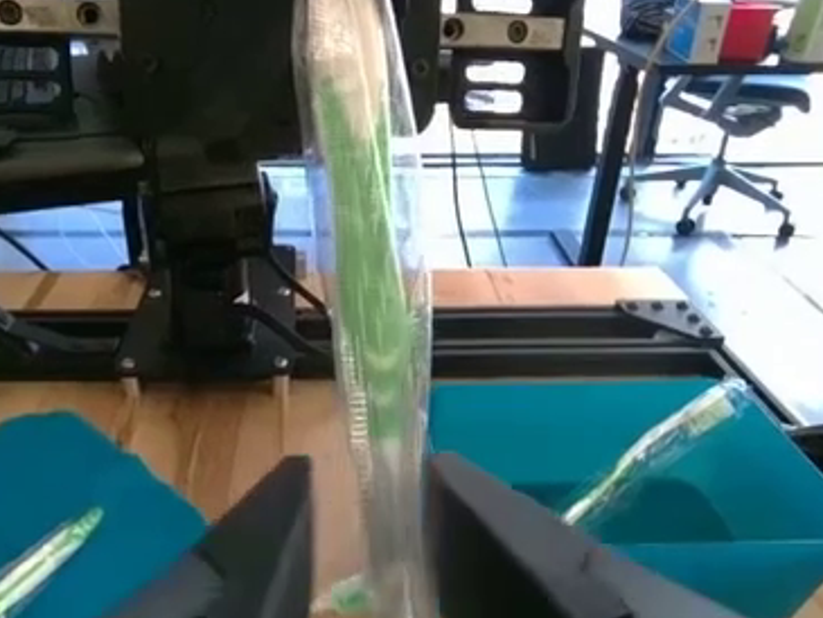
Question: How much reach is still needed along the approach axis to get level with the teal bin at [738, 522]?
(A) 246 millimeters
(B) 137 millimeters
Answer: (A) 246 millimeters

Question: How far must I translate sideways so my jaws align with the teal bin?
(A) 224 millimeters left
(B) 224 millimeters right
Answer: (B) 224 millimeters right

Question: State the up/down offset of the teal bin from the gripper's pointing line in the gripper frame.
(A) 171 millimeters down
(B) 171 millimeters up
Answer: (A) 171 millimeters down

